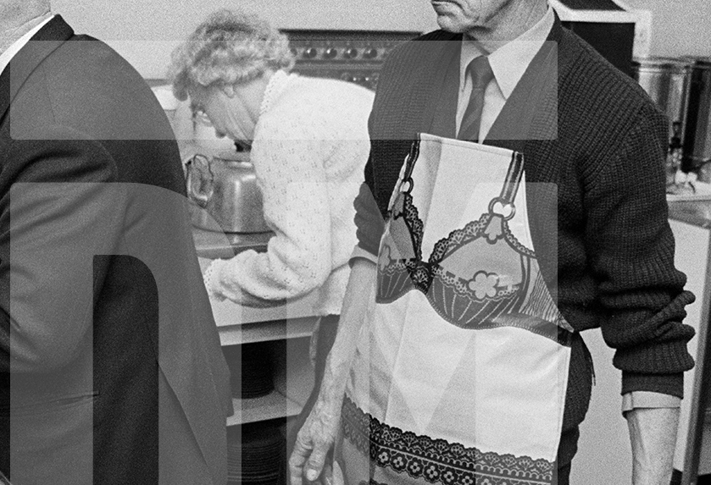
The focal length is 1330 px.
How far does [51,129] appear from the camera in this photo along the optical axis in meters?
1.63

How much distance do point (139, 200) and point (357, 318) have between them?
0.39 metres

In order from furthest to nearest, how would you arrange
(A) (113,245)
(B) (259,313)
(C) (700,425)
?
(C) (700,425) → (B) (259,313) → (A) (113,245)

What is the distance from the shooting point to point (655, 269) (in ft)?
5.60

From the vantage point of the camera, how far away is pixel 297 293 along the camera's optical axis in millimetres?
2654

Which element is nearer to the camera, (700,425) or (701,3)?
(700,425)

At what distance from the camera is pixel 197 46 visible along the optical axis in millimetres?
2659

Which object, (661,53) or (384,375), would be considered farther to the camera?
(661,53)

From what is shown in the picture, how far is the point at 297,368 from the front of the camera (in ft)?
10.3

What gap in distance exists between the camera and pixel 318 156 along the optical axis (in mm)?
2557

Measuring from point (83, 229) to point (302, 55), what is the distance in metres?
2.18

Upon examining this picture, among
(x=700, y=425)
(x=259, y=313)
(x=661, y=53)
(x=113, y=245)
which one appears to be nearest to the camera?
(x=113, y=245)

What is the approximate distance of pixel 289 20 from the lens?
377 centimetres

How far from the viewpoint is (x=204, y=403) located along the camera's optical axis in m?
1.88

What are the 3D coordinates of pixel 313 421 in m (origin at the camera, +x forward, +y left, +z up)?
(1.98, 0.06, -0.27)

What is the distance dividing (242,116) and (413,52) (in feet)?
2.78

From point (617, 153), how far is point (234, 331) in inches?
54.1

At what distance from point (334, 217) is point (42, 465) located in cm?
101

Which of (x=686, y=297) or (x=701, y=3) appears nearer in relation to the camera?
(x=686, y=297)

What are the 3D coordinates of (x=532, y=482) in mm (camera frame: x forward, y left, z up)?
(1757, -233, -317)

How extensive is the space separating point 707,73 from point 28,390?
9.98ft

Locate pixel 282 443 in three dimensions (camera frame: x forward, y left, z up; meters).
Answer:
(3.17, 0.17, -0.48)

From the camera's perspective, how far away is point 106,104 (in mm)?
1696
